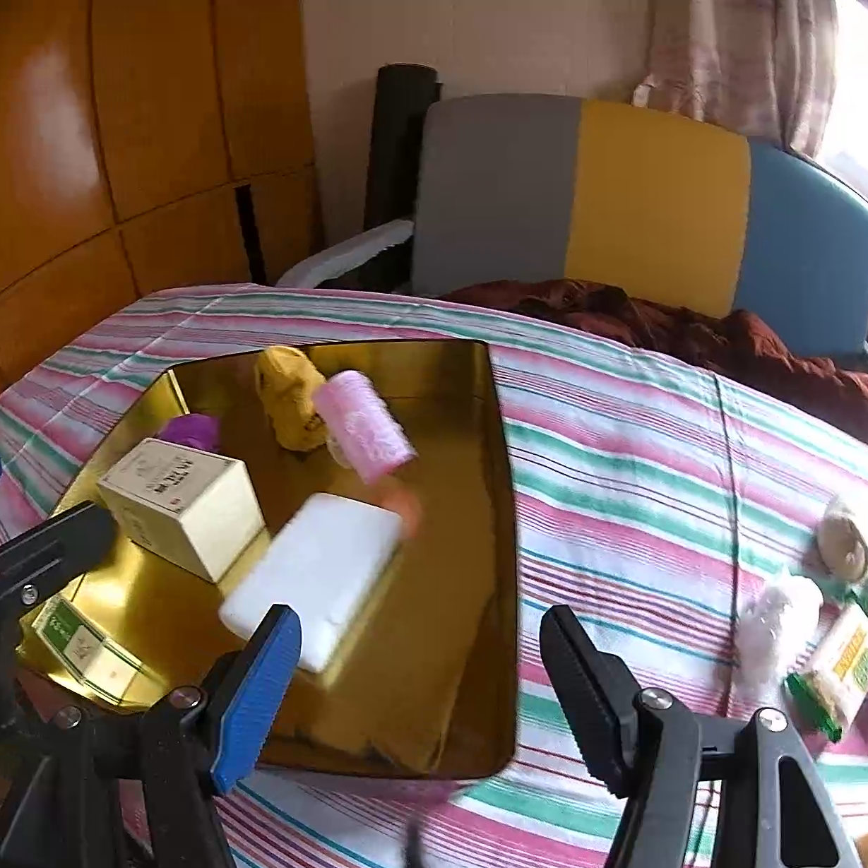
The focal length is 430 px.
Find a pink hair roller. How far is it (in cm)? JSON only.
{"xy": [364, 429], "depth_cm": 24.5}
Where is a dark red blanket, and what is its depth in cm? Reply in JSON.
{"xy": [736, 345], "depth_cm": 55.3}
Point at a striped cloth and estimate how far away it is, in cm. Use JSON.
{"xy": [666, 486], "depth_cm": 26.8}
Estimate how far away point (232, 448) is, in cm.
31.7
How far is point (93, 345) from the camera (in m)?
0.549
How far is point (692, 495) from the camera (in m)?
0.261
